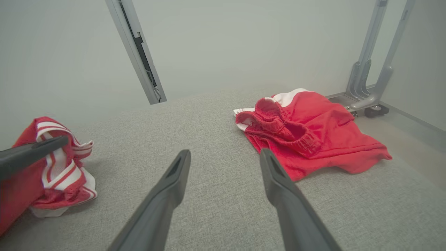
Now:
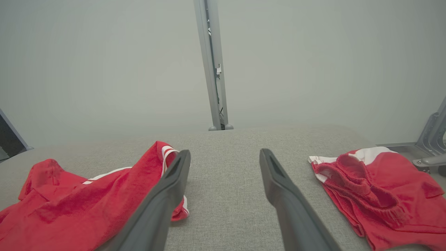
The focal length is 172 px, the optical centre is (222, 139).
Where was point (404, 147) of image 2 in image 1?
[336, 99]
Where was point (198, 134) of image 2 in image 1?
[121, 111]
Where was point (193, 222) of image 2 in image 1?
[102, 202]
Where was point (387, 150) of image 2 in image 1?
[304, 90]
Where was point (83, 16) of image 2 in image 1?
out of view
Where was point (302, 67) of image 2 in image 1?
[231, 28]
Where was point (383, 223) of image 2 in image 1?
[297, 155]
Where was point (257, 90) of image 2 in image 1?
[190, 58]
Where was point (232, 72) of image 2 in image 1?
[156, 40]
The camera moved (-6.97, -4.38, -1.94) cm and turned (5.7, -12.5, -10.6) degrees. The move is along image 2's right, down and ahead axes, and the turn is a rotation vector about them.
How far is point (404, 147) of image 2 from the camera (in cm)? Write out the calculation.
In image 1: (336, 99)
Lens distortion: too large to triangulate
Depth by eye ≈ 83.0 cm
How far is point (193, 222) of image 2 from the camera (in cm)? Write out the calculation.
In image 1: (102, 202)
Lens distortion: small
Without the rotation = (102, 202) rotated by (-5.7, 12.5, 10.6) degrees = (138, 195)
Shift in x = 138 − 193 = -55 px
Pixels from centre = 138 − 222 = -84 px
Depth = (focal length × move right − pixels from centre × move ahead) / shift = (172 × (-6.97) − (-84) × (-1.94)) / (-55) = (-1198.84 − 162.96) / (-55) = -1361.8 / (-55) = 24.8 cm
